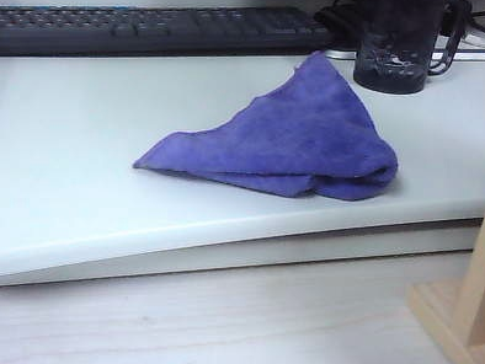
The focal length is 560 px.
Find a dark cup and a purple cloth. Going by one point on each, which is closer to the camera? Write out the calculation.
Dark cup: pixel (405, 6), depth ≈ 51.0 cm
Purple cloth: pixel (304, 138), depth ≈ 36.2 cm
Comparison: 36.2 < 51.0
Closer: purple cloth
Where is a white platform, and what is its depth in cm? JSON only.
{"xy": [31, 188], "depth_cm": 35.4}
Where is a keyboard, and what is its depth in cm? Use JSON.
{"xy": [3, 28], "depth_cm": 58.0}
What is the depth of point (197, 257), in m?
0.357
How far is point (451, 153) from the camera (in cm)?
43.4
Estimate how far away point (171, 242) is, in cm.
32.9
